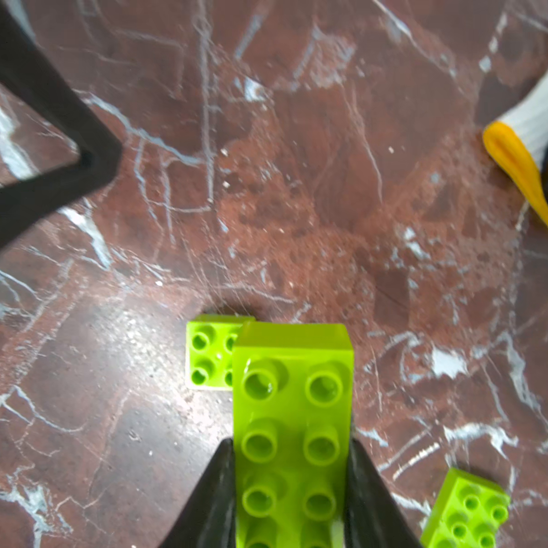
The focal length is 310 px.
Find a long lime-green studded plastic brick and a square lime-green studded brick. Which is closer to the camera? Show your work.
Long lime-green studded plastic brick: at (293, 362), depth ≈ 7.8 cm
Square lime-green studded brick: at (213, 332), depth ≈ 15.1 cm
Comparison: 7.8 < 15.1
Closer to the camera: long lime-green studded plastic brick
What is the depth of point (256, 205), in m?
0.165
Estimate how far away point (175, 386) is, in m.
0.173
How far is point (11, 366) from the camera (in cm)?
17.2
